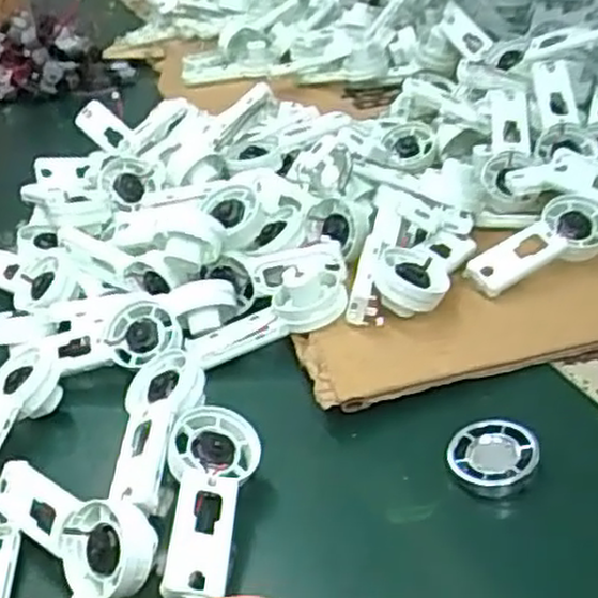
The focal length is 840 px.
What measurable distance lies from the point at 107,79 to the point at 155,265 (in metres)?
0.55

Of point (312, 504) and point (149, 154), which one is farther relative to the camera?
point (149, 154)

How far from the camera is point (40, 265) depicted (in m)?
0.53

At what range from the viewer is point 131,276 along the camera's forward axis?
0.52m

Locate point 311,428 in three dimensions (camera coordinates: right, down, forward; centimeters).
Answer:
(0.6, 6.3, 40.4)

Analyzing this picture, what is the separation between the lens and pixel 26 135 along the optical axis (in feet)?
2.91

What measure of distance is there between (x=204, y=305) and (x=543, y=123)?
26.4cm

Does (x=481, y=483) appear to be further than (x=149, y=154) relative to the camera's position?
No

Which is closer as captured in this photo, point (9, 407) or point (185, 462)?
point (185, 462)

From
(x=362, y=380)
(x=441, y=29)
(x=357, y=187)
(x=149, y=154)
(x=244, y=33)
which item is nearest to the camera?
(x=362, y=380)

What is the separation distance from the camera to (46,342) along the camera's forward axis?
0.45 metres

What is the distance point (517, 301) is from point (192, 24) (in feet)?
2.04

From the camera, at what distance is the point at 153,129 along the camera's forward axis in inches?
24.90

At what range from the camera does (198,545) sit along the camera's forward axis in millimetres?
331

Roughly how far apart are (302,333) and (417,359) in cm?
7.0

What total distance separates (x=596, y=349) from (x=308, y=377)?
0.15 m

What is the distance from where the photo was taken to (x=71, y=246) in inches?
21.00

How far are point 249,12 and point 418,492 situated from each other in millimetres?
657

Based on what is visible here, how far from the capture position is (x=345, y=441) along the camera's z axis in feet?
1.30

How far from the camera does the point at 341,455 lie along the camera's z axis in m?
0.39

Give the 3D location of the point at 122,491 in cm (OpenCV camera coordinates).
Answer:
(-7.7, 8.5, 36.4)

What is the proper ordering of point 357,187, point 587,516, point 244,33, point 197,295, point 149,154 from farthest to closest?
point 244,33 → point 149,154 → point 357,187 → point 197,295 → point 587,516

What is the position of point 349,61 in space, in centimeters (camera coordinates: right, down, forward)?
(4.5, -20.9, 76.4)
